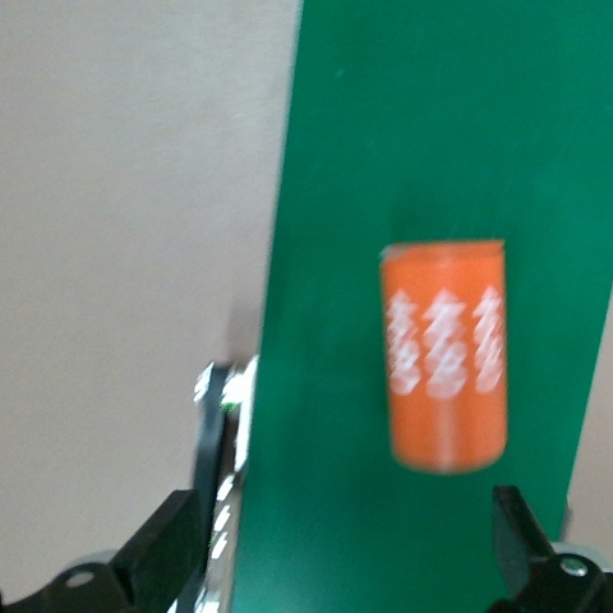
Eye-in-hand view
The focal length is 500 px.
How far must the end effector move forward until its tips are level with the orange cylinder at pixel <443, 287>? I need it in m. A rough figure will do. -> approx. 0.01 metres
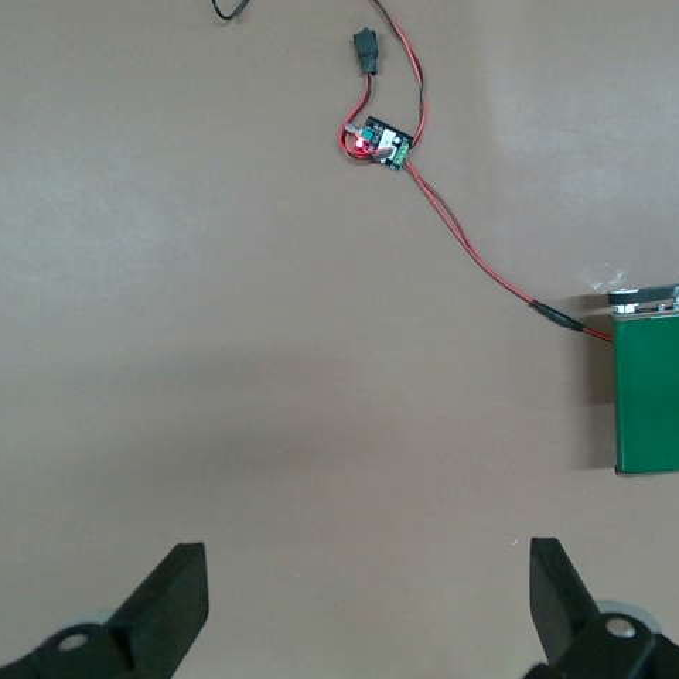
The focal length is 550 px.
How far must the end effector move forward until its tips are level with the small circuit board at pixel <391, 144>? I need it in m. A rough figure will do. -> approx. 0.38 metres
